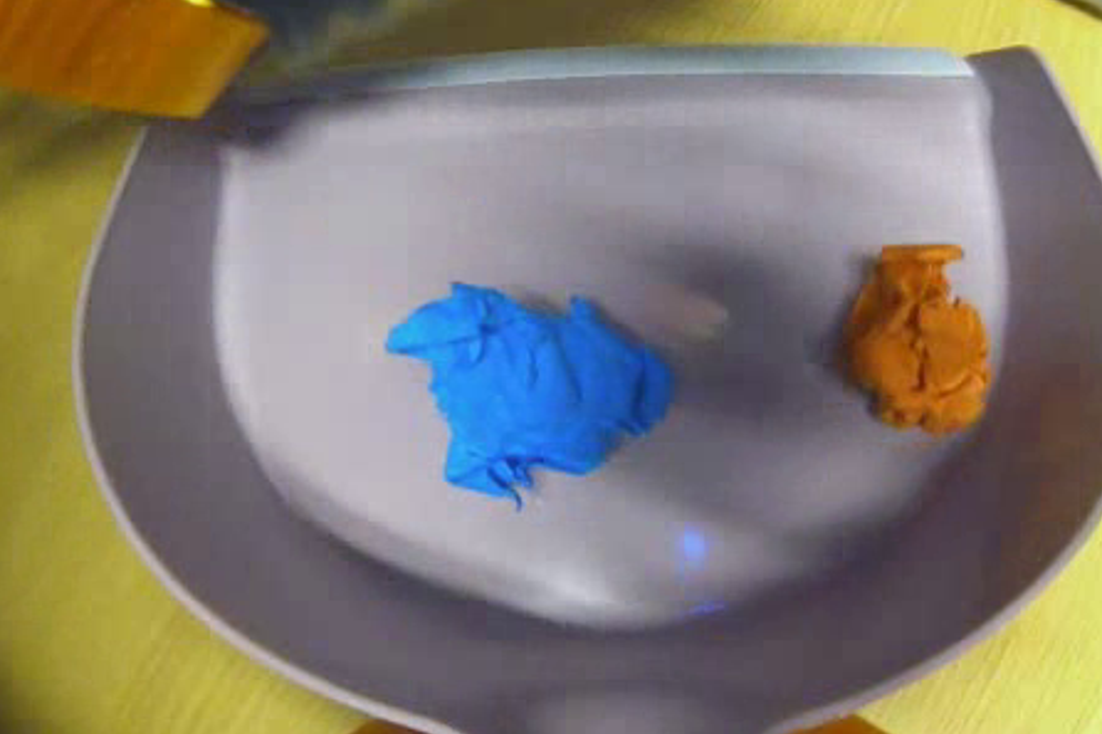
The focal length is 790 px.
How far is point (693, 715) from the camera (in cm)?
11.4
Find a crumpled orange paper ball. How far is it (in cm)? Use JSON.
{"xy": [920, 339], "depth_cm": 15.5}
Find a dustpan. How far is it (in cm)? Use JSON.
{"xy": [606, 231], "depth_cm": 17.3}
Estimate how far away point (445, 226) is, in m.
0.175
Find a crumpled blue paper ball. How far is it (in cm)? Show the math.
Position in the image: (527, 384)
Endpoints: (439, 417), (623, 332)
Apparent size = sqrt((623 - 439)^2 + (417 - 332)^2) = 203 px
True size: about 4.4 cm
Depth = focal length * true size / apparent size = 790 * 4.4 / 203 = 17.1 cm
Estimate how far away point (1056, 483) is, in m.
0.126
